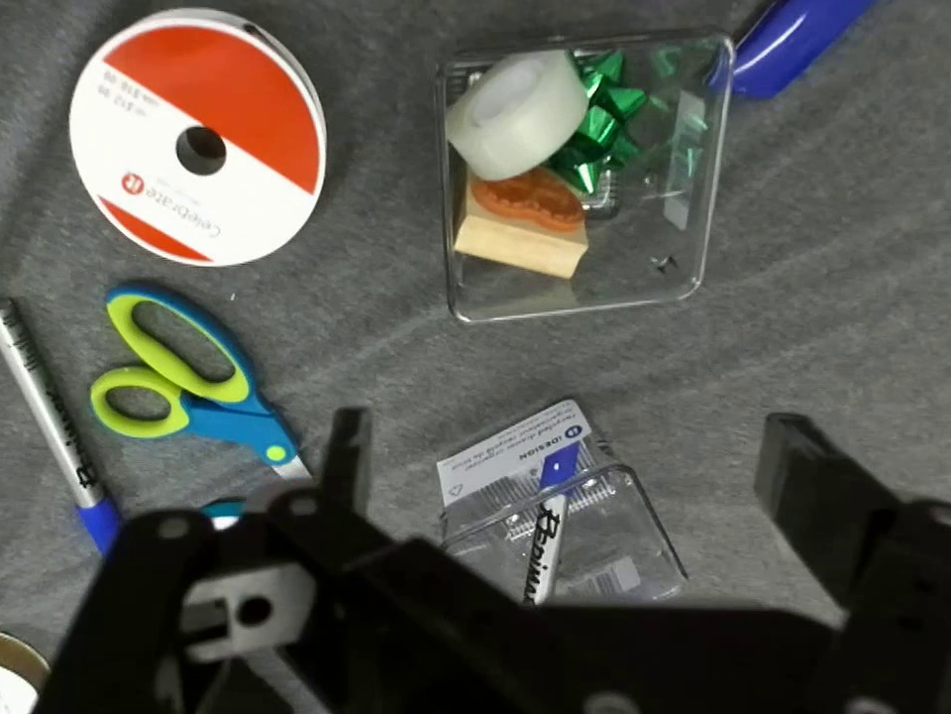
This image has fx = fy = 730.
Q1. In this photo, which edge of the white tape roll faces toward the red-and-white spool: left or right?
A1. Left.

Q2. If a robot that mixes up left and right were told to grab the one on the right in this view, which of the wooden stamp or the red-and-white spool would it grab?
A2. The red-and-white spool.

